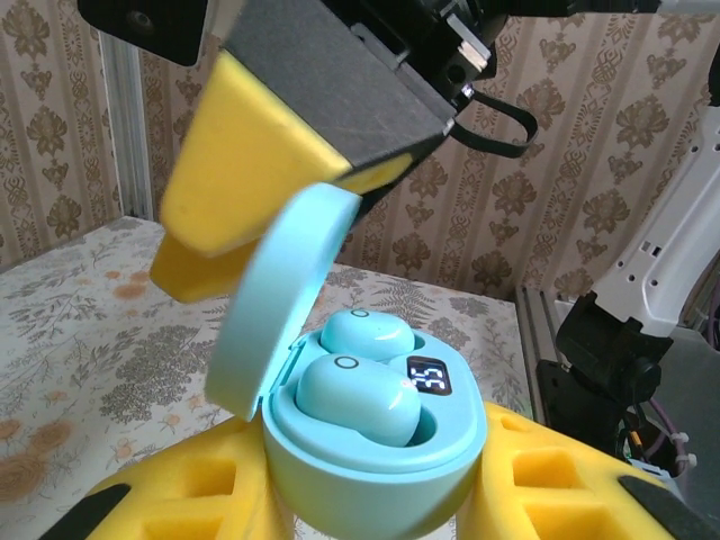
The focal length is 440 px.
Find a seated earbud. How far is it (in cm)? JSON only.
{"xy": [358, 394], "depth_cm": 6.8}
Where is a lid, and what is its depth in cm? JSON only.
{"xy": [286, 272], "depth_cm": 6.5}
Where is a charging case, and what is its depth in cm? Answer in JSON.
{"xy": [356, 488], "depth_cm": 6.0}
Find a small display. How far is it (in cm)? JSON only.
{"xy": [429, 376], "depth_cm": 8.7}
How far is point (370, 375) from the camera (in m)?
0.071
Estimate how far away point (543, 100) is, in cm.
62.5
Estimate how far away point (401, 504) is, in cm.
6.2
